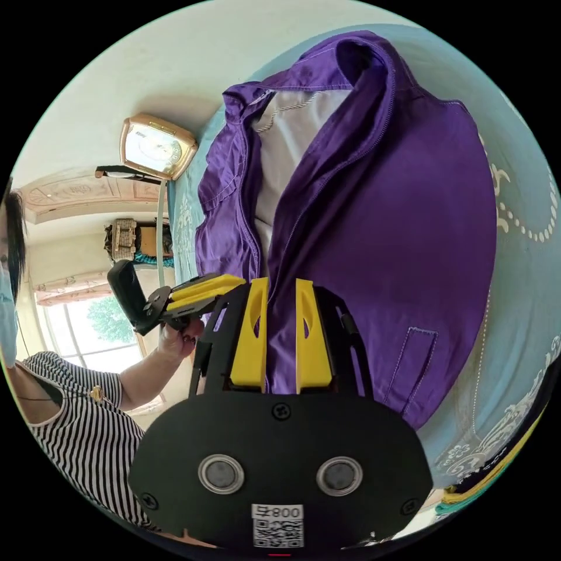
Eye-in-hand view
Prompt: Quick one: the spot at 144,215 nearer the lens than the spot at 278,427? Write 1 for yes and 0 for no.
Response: 0

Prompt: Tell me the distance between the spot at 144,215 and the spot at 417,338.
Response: 1941 millimetres

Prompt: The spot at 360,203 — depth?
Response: 121 millimetres

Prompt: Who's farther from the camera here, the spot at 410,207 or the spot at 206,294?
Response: the spot at 206,294

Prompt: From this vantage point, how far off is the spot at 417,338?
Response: 104 millimetres

